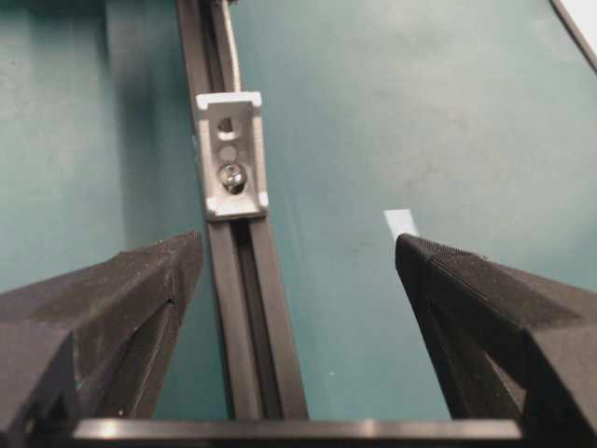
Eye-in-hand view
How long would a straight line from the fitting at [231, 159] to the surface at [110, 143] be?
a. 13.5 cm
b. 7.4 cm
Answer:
b.
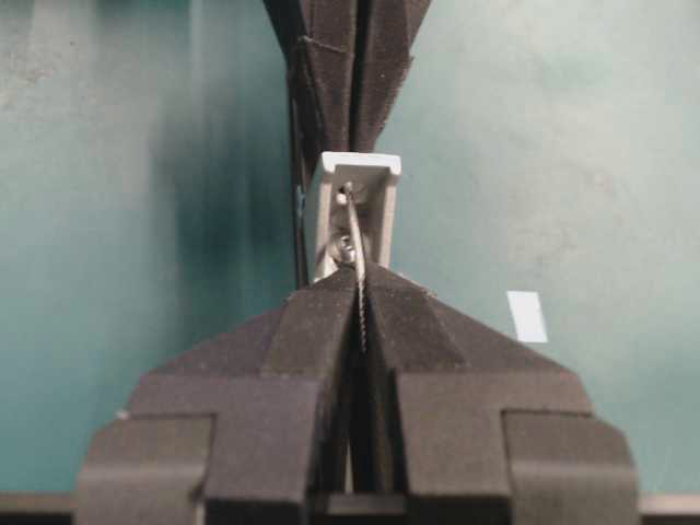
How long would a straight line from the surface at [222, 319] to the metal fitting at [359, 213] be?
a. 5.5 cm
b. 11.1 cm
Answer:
a.
